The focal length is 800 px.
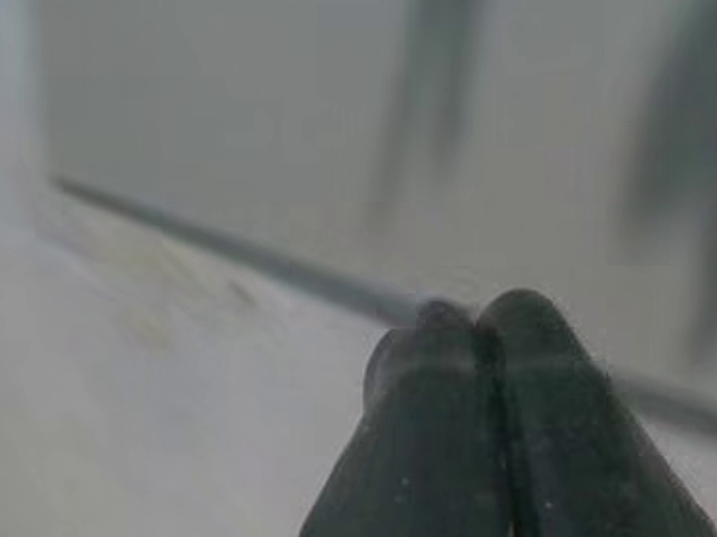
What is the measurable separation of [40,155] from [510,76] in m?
0.189

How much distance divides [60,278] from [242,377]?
9.6cm

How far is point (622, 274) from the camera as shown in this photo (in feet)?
0.508

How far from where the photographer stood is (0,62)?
282 millimetres

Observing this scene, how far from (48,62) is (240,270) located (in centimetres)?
9.6

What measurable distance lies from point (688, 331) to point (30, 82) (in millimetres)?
223

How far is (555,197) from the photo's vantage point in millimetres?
159

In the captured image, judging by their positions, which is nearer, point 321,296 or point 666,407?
point 666,407

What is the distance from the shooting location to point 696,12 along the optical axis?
13.1 cm

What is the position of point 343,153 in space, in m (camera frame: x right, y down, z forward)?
(-0.003, -0.027, 0.193)

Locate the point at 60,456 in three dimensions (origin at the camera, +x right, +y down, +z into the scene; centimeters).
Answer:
(-12.9, 8.2, 35.6)

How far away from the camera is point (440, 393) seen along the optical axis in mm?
71

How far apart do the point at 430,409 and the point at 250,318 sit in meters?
0.174

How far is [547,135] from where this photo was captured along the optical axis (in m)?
0.156

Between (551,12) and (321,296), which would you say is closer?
(551,12)

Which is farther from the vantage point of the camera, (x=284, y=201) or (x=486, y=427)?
(x=284, y=201)

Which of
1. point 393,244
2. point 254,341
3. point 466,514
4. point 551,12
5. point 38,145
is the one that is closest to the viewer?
point 466,514

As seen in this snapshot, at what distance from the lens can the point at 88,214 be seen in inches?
10.91

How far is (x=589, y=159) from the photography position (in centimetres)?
15.2

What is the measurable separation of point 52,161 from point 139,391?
0.086 metres

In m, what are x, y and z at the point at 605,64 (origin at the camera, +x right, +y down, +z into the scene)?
(0.045, -0.037, 0.144)

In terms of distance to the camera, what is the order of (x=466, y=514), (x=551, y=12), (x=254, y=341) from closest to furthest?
(x=466, y=514) < (x=551, y=12) < (x=254, y=341)

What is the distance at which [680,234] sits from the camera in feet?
0.475
